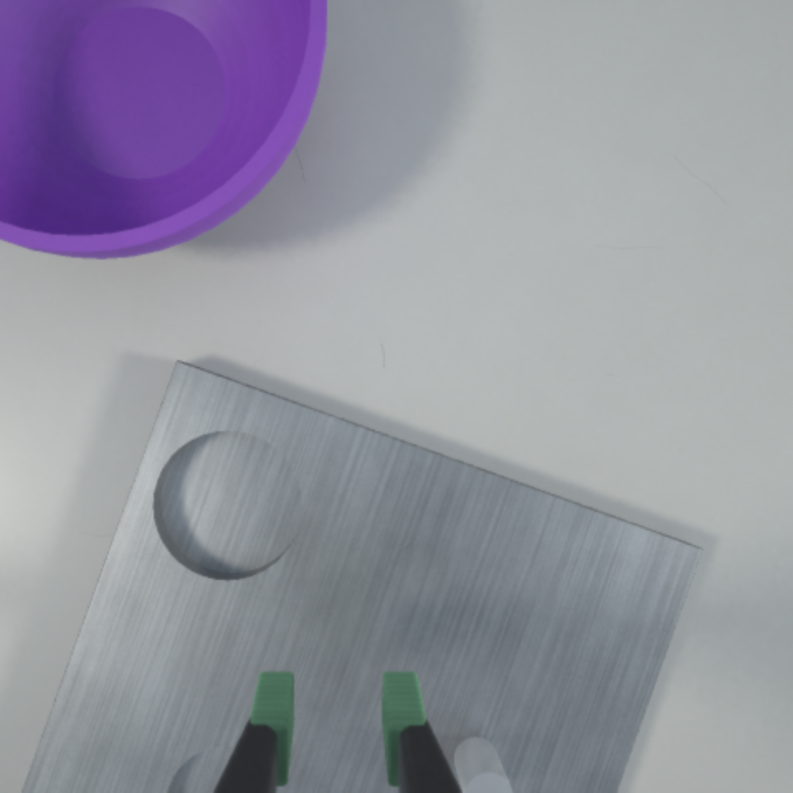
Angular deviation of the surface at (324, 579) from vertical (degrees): 90
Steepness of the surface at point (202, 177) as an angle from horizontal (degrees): 34
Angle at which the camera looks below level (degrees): 86
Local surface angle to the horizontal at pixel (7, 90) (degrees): 37
